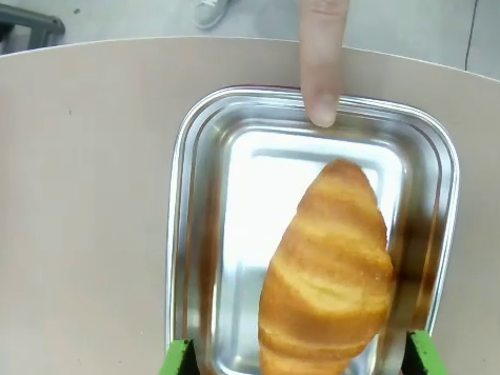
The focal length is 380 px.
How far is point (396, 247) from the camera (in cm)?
21.1
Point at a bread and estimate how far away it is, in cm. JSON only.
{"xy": [327, 280], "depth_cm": 17.6}
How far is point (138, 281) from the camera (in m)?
0.229
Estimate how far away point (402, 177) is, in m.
0.203
